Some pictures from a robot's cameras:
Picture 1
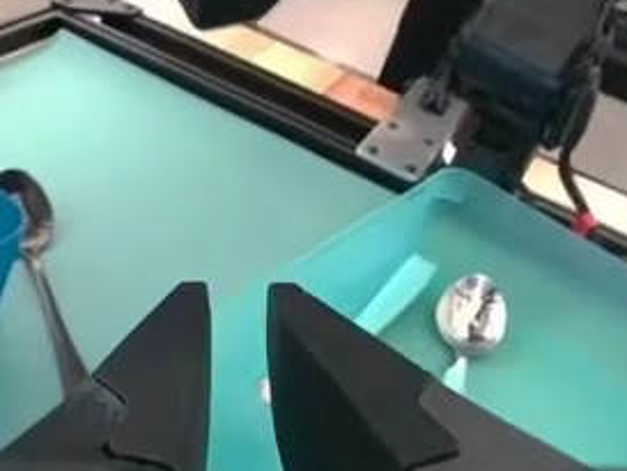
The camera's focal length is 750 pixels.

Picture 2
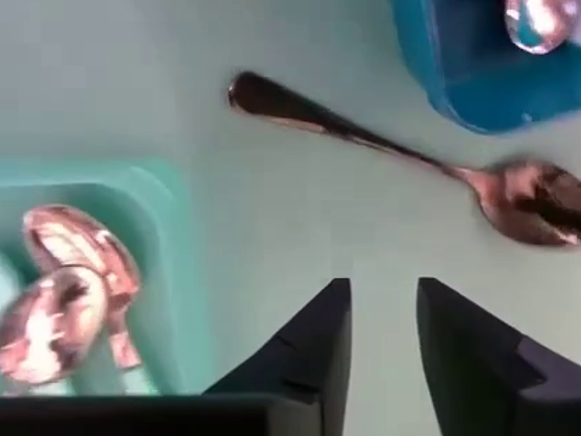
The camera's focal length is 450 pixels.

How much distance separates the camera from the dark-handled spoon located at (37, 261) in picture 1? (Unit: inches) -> approx. 15.3 in
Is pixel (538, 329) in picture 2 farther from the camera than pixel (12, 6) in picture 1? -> nope
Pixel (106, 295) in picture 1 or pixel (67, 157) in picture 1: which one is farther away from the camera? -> pixel (67, 157) in picture 1
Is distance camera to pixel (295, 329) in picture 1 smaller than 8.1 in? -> yep
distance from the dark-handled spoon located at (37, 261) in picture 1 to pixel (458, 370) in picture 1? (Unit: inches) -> approx. 9.3 in
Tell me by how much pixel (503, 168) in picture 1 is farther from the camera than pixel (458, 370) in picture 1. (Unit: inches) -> approx. 4.7 in
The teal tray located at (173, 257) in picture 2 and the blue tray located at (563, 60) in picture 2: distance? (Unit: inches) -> approx. 7.6 in
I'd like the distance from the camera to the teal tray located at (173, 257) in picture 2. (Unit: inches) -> approx. 8.6 in
